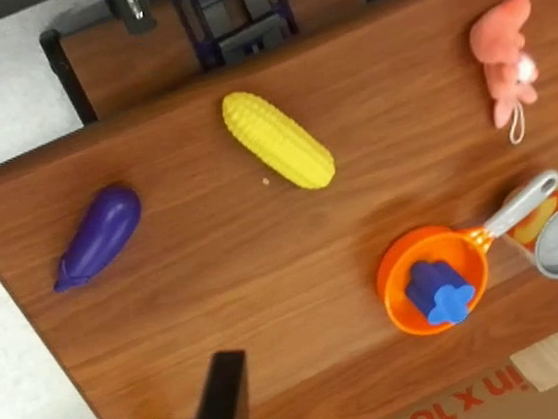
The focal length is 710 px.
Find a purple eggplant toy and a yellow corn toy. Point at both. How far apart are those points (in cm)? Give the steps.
Purple eggplant toy: pixel (102, 236), depth ≈ 46.5 cm
Yellow corn toy: pixel (278, 141), depth ≈ 45.0 cm
Offset in the image plane ≈ 13.0 cm
Depth offset = 46.5 - 45.0 = 1.5 cm
Total distance = √(offset in the image plane² + depth offset²) = √(13.0² + 1.5²) = 13.1 cm
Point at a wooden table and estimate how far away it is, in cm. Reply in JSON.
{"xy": [278, 279], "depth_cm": 54.5}
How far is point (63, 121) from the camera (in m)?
1.14
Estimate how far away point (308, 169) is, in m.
0.46
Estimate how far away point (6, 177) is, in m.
0.45
